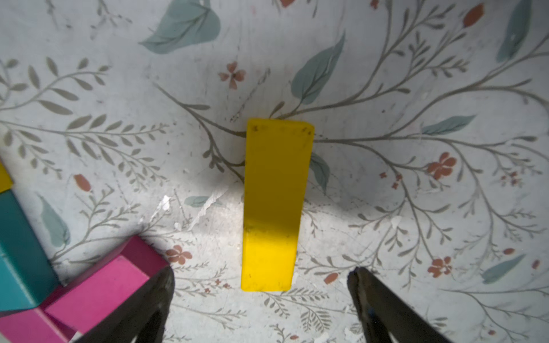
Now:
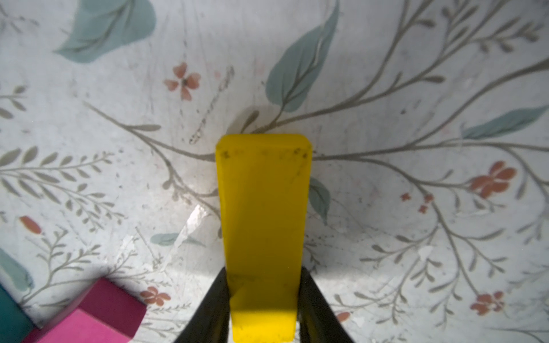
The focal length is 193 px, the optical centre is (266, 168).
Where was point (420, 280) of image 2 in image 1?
[391, 245]
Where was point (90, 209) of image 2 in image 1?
[138, 171]
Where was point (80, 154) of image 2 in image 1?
[141, 124]
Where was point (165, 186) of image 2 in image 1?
[204, 155]
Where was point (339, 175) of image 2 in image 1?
[337, 155]
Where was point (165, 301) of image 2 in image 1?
[186, 259]
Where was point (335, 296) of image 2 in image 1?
[328, 258]
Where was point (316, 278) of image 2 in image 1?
[314, 241]
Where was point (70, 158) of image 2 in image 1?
[132, 126]
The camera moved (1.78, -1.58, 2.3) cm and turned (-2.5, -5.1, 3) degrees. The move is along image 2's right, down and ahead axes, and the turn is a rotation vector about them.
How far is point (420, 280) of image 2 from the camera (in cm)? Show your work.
Match in image 1: (391, 245)
Lens distortion: small, but non-square pixels can throw off triangulation
Depth: about 9.8 cm
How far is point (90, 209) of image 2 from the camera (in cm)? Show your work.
Match in image 1: (138, 171)
Lens distortion: small
Corrected for the turn = (138, 171) rotated by (2.5, 5.1, -3) degrees = (162, 169)
Parallax in x = 162 - 90 = 72 px
Pixels from centre = 162 - 266 = -104 px
Depth = (focal length * move right - pixels from centre * move ahead) / parallax = (193 * 1.78 - (-104) * 2.3) / 72 = (343.54 - (-239.2)) / 72 = 582.74 / 72 = 8.1 cm
